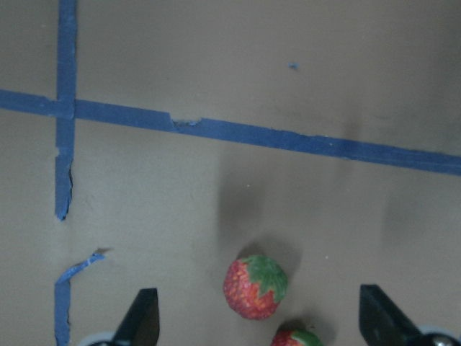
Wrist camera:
[request] How far is the strawberry @ [255, 282] beyond where the jaws currently end, along the gripper axis, in cm? Answer in JSON.
[reply] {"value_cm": 0.7}
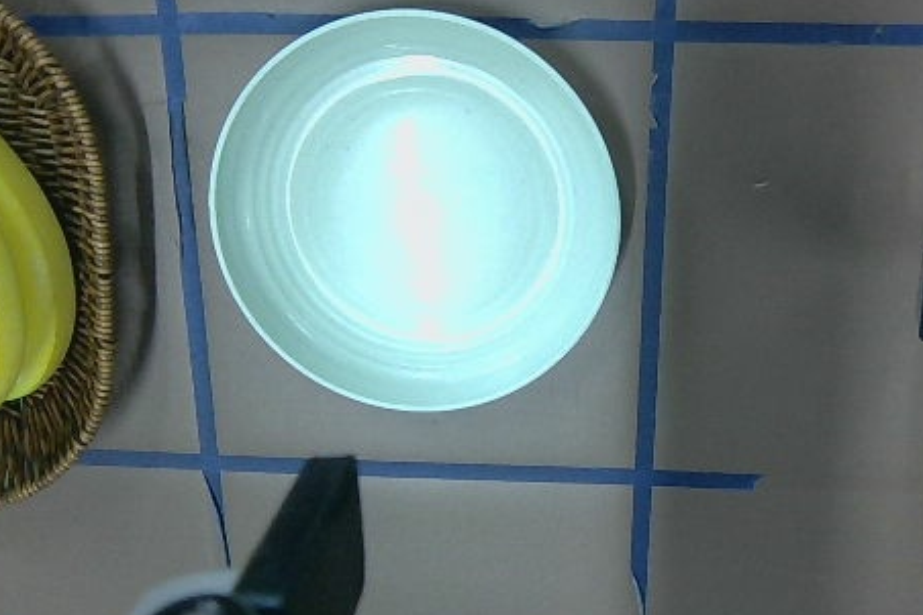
[request] How far is the plate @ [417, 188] beyond where the jaws currently end, along the gripper axis, in cm? Answer in JSON.
[reply] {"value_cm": 31.6}
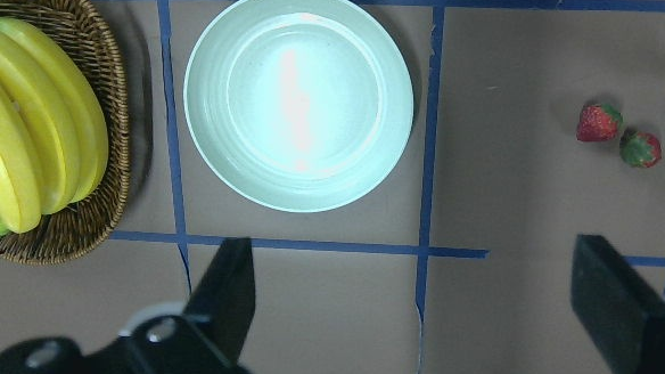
[request] How far is the plate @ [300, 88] beyond where the jaws currently end, along the gripper axis, in cm? Answer in JSON.
[reply] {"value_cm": 31.5}
